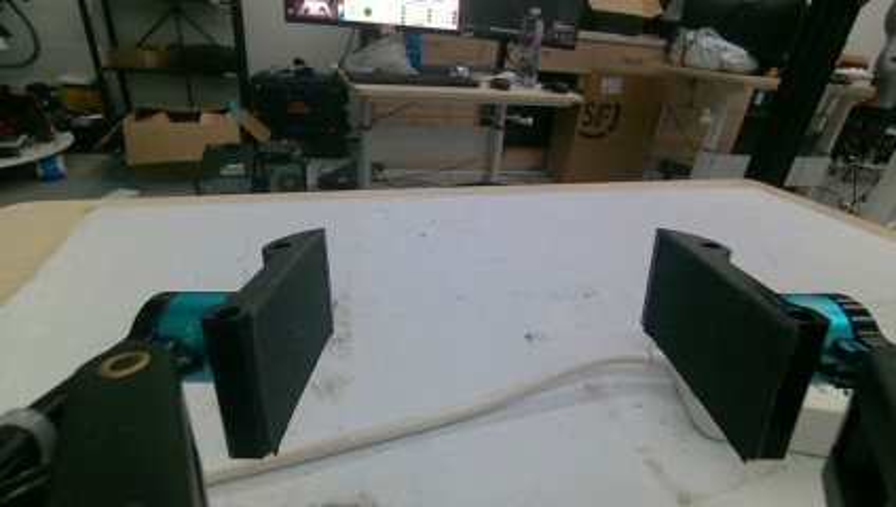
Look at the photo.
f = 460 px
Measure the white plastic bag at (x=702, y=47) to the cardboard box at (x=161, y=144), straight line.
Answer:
approx 255 cm
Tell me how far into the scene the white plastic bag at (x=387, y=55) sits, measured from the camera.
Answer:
The depth is 168 cm.
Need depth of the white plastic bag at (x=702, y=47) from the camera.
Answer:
Its depth is about 211 cm.
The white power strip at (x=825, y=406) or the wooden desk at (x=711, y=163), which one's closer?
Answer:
The white power strip, by the look of it.
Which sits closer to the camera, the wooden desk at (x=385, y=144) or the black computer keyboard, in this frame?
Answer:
The black computer keyboard, I think.
